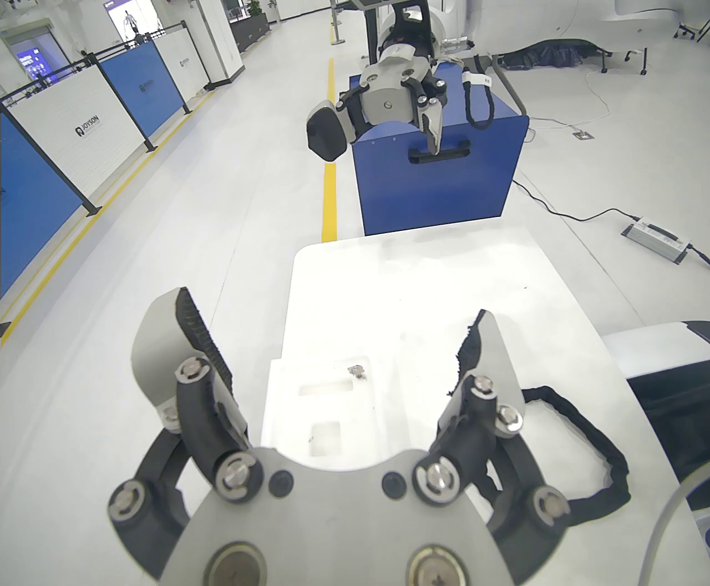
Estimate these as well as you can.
closer to camera (the spot at (x=588, y=268) vs the spot at (x=176, y=116)) ... The spot at (x=588, y=268)
closer to camera (the spot at (x=265, y=120) vs the spot at (x=177, y=523)) ... The spot at (x=177, y=523)
closer to camera (the spot at (x=178, y=391) vs the spot at (x=353, y=45)) ... The spot at (x=178, y=391)
the spot at (x=472, y=247) camera depth ... 0.64 metres
the spot at (x=265, y=120) to the spot at (x=176, y=116) dist ... 2.14 metres
